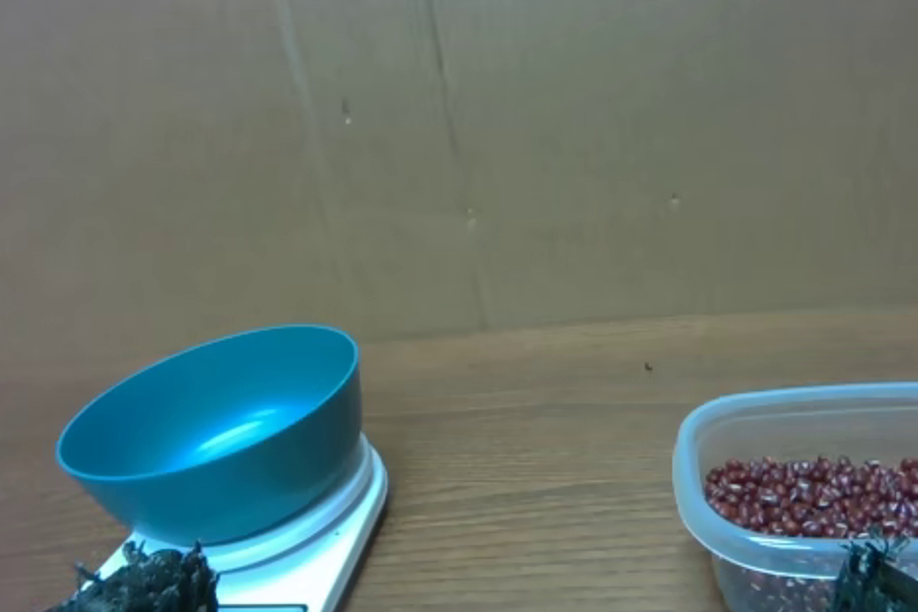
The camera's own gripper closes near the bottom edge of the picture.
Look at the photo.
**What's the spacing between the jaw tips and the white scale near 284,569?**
I'd put it at 29.0cm.

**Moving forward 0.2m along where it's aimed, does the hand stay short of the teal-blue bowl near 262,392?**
Yes.

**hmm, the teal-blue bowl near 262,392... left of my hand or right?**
The teal-blue bowl near 262,392? left.

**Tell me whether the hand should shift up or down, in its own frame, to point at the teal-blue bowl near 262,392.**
It's down.

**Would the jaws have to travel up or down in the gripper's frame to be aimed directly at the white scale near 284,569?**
It's down in the gripper's frame.

